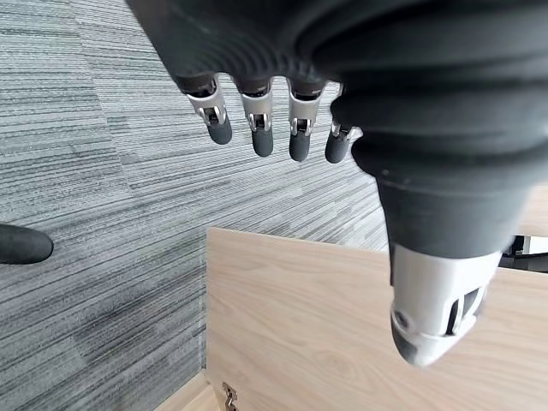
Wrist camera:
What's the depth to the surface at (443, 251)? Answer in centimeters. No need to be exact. 6
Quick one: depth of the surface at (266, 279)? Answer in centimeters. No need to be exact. 53
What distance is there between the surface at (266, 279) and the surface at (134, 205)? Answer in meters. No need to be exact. 0.35
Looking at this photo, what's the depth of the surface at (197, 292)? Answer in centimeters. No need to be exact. 72
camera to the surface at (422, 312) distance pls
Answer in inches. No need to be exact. 3
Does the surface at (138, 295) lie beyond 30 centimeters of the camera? yes
